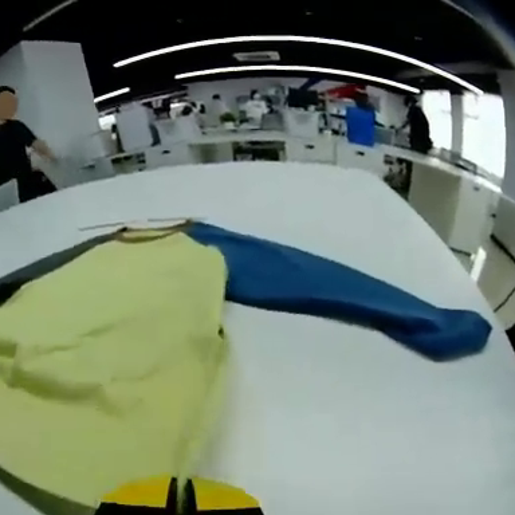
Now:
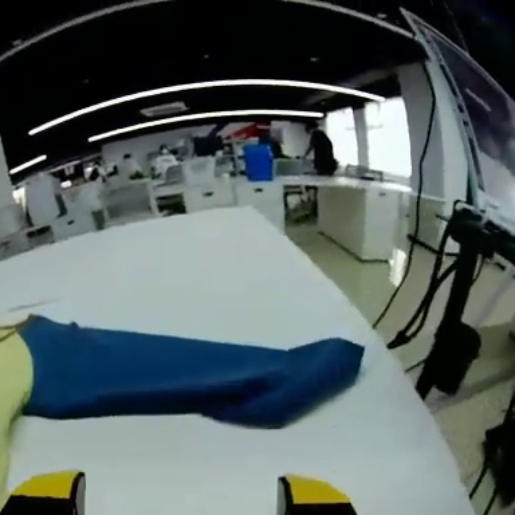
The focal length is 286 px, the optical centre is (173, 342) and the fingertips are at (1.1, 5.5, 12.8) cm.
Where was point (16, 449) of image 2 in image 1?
[230, 328]
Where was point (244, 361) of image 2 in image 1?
[409, 304]
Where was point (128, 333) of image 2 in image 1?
[304, 252]
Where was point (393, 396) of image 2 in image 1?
[513, 370]
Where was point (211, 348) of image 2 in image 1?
[381, 286]
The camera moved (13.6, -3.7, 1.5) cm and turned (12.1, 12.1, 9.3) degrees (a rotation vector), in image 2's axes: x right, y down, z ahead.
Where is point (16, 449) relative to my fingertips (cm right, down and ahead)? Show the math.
Match in image 1: (230, 328)
Lens distortion: too large to triangulate
Depth by eye ≈ 20.1 cm
Right of the camera ≈ -13.1 cm
Down from the camera ≈ 8.9 cm
From the fingertips = (right, down, depth) − fingertips = (-13.1, 8.9, 20.1) − (1.1, 5.5, 12.8) = (-14.2, 3.4, 7.3) cm
Is that point where the fingertips would close? no
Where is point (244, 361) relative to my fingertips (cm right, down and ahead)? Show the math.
Match in image 1: (409, 304)
Lens distortion: too large to triangulate
Depth by eye ≈ 23.7 cm
Right of the camera = (x − centre x) × depth ÷ focal length = (244 − 173) × 23.7 ÷ 286 = 5.9 cm
Down from the camera = (y − centre y) × depth ÷ focal length = (361 − 342) × 23.7 ÷ 286 = 1.6 cm
From the fingertips = (right, down, depth) − fingertips = (5.9, 1.6, 23.7) − (1.1, 5.5, 12.8) = (4.8, -3.9, 10.9) cm
Is that point where the fingertips would close? no
